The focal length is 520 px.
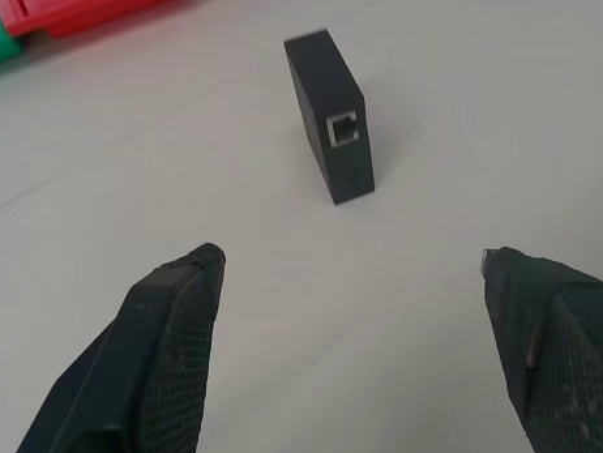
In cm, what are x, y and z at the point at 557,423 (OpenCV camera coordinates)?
(3.6, 2.8, 7.1)

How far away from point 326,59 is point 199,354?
0.16 m

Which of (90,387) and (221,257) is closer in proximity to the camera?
(90,387)

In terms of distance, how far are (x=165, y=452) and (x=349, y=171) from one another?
0.535ft

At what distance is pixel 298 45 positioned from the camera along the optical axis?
222 millimetres

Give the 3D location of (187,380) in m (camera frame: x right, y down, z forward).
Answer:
(-0.017, 0.023, 0.078)

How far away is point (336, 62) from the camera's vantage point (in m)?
0.21

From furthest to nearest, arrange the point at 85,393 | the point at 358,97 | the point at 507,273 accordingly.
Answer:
the point at 358,97, the point at 507,273, the point at 85,393

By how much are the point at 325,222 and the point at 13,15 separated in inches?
10.36

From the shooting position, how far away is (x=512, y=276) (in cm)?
8.3

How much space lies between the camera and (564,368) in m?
0.07

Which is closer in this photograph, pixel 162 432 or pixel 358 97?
pixel 162 432

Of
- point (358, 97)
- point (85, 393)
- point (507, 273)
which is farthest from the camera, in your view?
point (358, 97)

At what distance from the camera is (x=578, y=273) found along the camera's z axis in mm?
77

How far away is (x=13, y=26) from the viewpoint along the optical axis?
0.34 m

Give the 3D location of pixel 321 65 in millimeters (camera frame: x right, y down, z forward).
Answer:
(8, -66, 210)

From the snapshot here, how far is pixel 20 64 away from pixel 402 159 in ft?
0.95

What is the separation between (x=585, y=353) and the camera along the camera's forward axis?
0.06m

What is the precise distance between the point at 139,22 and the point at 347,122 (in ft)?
0.76

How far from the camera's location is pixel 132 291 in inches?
2.99

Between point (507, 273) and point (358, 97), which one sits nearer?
point (507, 273)

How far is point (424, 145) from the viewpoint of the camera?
24.1 cm
